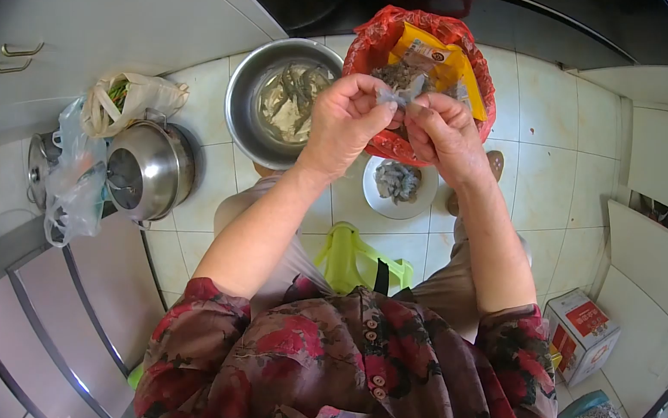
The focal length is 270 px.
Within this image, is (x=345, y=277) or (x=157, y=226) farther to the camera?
(x=157, y=226)

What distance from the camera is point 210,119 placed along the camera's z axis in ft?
2.37

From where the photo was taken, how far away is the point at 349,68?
1.324 ft

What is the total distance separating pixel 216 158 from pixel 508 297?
2.706 ft

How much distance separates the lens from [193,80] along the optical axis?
2.262 feet

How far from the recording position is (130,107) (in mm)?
494

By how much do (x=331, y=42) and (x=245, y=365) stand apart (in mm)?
752

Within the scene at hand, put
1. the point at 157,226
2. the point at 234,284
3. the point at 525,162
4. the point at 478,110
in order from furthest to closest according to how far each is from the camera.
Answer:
the point at 157,226 → the point at 525,162 → the point at 478,110 → the point at 234,284

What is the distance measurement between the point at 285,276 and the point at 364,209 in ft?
1.36

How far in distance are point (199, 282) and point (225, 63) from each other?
0.69 metres

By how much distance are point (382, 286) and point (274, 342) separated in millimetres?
270

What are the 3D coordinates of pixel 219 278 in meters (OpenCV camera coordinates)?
(-0.137, 0.082, 0.286)

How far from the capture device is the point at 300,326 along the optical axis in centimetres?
27.3

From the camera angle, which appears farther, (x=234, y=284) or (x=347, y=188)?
(x=347, y=188)

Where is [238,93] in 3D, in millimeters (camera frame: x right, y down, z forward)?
(-255, -310, 629)

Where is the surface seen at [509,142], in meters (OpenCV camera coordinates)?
(0.536, -0.205, 0.661)

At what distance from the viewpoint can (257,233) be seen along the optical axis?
28.1 centimetres

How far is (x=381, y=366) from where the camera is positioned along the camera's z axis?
0.24 metres

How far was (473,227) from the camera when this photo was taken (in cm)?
28.5

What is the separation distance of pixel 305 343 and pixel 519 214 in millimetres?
808

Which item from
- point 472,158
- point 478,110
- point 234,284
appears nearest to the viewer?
point 472,158

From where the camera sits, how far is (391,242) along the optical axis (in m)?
0.81

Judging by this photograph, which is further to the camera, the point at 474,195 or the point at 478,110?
the point at 478,110
